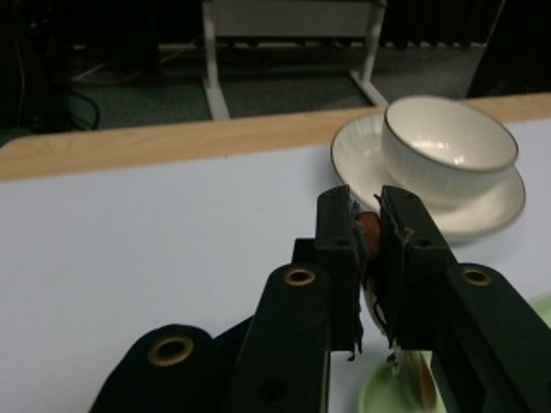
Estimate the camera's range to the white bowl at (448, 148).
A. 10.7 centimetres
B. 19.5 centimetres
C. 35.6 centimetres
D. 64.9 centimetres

C.

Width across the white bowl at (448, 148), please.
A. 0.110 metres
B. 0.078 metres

A.

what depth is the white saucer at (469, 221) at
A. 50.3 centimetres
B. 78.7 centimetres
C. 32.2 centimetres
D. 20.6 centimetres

C.

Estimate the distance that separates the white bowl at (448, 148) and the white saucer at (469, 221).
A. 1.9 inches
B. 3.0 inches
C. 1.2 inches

B.

